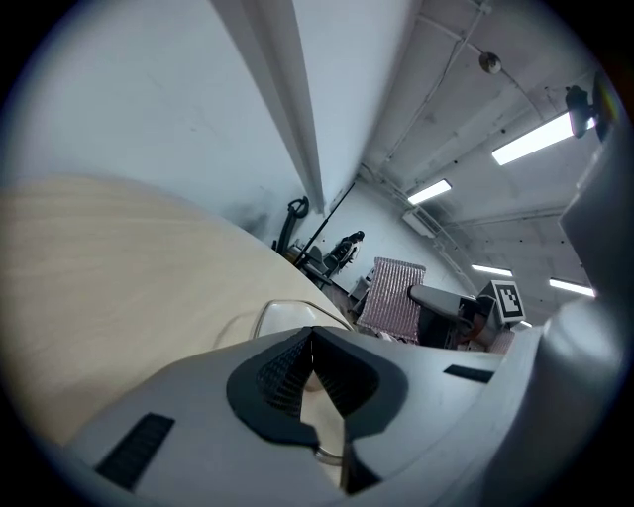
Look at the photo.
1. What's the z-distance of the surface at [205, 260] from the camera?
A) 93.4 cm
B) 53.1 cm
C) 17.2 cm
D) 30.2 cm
D
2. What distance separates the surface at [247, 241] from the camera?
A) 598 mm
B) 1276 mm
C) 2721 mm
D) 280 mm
A
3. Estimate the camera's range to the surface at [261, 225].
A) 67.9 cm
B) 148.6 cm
B
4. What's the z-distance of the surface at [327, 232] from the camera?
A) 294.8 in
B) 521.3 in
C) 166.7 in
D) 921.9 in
C
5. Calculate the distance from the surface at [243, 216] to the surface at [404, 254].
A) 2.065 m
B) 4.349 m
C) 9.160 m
B
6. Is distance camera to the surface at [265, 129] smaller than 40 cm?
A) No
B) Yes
A
